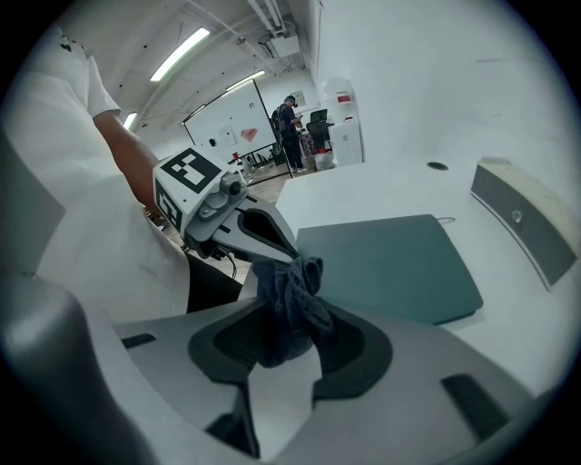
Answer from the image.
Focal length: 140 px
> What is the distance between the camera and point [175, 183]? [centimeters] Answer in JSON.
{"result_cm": 10.7}
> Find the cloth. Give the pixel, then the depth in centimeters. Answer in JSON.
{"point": [289, 295], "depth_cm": 9.0}
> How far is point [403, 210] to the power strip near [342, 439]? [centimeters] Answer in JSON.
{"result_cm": null}
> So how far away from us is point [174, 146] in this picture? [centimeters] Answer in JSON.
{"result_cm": 283.4}
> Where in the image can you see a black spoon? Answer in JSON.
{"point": null}
